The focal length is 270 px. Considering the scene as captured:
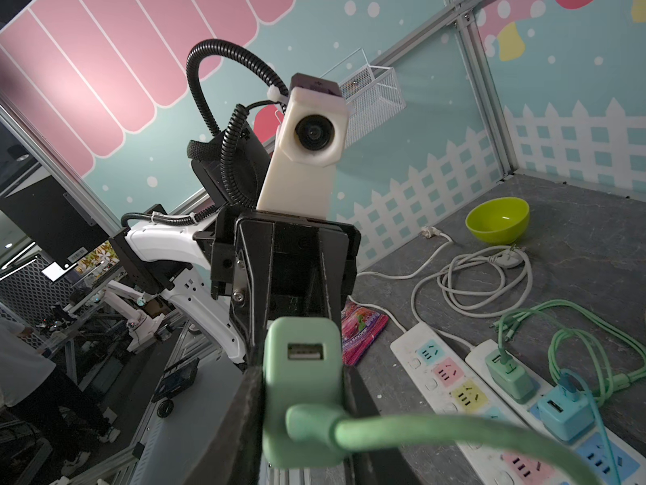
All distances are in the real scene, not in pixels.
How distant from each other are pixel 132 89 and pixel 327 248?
2.387 ft

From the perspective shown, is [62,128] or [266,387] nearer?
[266,387]

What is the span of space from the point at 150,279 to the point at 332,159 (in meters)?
0.402

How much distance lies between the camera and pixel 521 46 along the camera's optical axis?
1.950ft

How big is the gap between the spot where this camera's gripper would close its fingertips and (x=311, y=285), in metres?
0.068

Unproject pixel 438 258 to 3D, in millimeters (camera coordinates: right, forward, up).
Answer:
(274, 673, -35)

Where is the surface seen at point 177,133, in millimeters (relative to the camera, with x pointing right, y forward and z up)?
(-370, 657, 259)

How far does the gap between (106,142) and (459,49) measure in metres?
0.914

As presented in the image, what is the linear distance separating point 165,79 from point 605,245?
931mm

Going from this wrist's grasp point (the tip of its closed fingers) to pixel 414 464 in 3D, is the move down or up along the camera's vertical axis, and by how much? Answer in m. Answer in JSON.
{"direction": "down", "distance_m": 0.239}

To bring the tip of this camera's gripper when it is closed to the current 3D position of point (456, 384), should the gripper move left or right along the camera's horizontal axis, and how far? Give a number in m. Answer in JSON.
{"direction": "right", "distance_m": 0.198}

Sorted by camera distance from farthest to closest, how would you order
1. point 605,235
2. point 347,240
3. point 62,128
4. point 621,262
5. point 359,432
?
point 62,128 > point 605,235 > point 621,262 > point 347,240 > point 359,432

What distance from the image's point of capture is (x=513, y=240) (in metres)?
0.576

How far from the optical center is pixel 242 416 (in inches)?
2.79

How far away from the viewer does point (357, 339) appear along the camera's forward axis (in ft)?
1.914

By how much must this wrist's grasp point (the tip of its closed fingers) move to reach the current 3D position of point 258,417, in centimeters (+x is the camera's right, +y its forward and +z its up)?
(-1.3, -1.6, 0.0)

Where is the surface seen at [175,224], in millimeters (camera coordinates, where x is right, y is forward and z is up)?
(-218, 382, 24)

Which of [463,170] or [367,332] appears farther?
[463,170]

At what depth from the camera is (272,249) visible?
14.9 cm

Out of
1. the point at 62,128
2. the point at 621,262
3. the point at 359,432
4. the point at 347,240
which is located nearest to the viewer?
the point at 359,432

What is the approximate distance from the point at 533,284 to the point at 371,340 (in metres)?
0.302

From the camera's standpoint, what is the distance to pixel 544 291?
1.588ft

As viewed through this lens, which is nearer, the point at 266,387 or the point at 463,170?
the point at 266,387

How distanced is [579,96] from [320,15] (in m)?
0.554

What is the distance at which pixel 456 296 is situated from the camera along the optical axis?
0.566 meters

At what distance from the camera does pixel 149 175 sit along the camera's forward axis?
681mm

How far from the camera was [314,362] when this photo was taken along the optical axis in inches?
3.31
